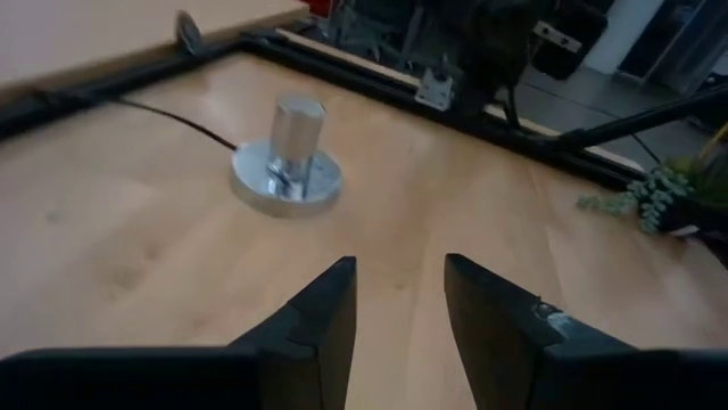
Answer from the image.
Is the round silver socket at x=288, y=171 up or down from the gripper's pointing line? down
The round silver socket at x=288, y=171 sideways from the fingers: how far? 78 mm to the left
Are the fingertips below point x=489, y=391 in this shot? no
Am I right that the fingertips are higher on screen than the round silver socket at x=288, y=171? no
